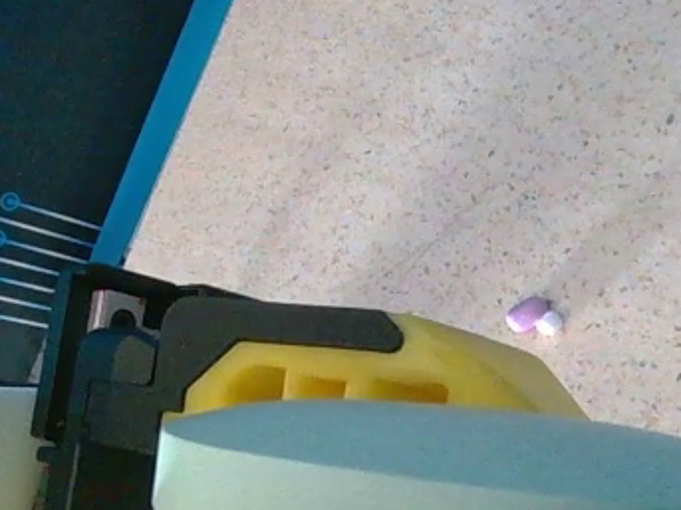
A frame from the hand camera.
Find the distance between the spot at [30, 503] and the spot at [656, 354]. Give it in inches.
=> Roughly 12.5 in.
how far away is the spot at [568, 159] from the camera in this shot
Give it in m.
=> Roughly 0.432 m.
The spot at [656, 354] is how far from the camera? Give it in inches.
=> Roughly 14.9 in.
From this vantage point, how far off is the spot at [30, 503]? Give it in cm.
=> Roughly 13.3 cm.
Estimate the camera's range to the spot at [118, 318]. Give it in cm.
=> Roughly 14.5 cm.
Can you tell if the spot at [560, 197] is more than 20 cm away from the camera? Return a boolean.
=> True
